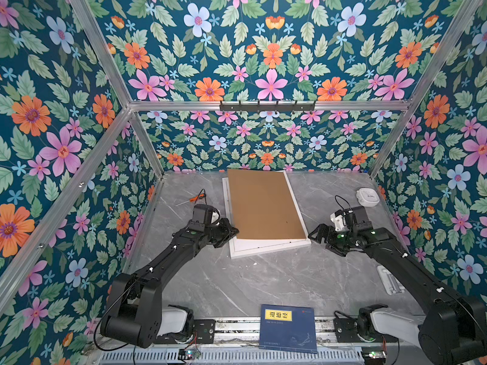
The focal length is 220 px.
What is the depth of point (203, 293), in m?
0.835
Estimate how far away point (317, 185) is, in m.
1.174
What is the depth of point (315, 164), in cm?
122.5
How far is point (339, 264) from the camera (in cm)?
90.4
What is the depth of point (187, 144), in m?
1.120
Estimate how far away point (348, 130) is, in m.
1.065
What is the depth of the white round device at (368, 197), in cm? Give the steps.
Actual size ≈ 11.6 cm
Edge pixels: (356, 197), (379, 197)
Size in pixels = 379 - 356 = 23 px
Distance = focal length · actual size / size in pixels = 220 · 11.6 / 23 = 111.0 cm
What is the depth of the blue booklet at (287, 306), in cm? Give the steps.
Actual size ≈ 18.4 cm
Edge pixels: (261, 304), (313, 307)
Size in pixels = √((313 - 261)² + (307 - 304)²) = 52 px
Distance = focal length · actual size / size in pixels = 220 · 18.4 / 52 = 77.8 cm
